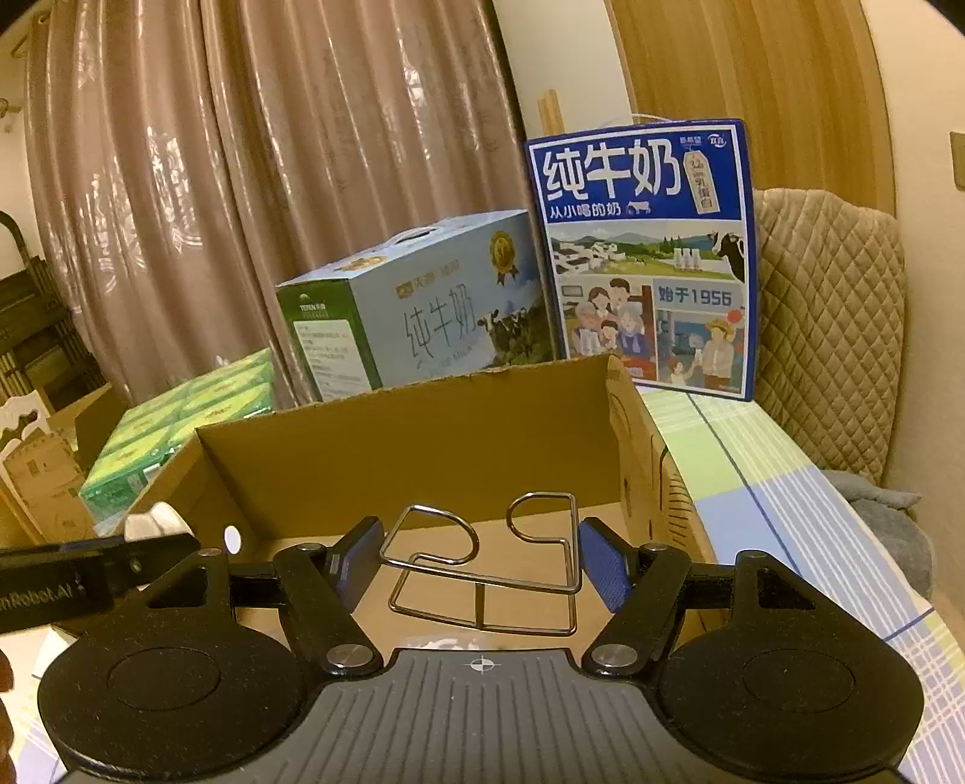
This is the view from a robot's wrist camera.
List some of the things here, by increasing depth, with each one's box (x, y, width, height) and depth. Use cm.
1. open cardboard box: [131, 355, 582, 302], 31.2 cm
2. blue milk carton box: [527, 119, 231, 281], 38.6 cm
3. blue milk carton box: [276, 210, 276, 190], 41.7 cm
4. small cardboard box: [80, 349, 193, 180], 42.9 cm
5. beige quilted chair: [755, 189, 151, 295], 45.5 cm

